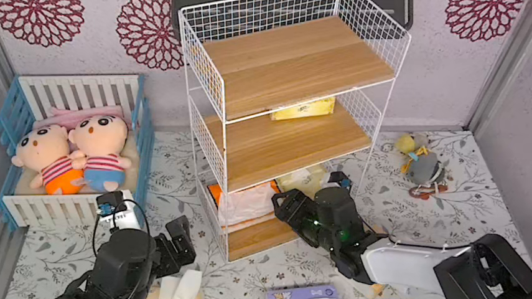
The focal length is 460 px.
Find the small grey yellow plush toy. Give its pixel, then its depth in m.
(422, 167), 1.086 m
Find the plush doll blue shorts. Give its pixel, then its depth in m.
(102, 141), 1.009 m
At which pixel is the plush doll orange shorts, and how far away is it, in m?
(46, 151), 1.020 m
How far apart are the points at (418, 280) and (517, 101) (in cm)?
72.4
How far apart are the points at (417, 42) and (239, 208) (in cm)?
58.3
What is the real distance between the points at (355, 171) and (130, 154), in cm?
55.2
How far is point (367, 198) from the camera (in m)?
1.107
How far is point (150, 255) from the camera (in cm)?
55.4
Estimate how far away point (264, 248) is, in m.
1.008
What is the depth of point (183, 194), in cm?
111.3
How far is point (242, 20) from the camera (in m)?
0.800
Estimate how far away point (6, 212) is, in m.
1.003
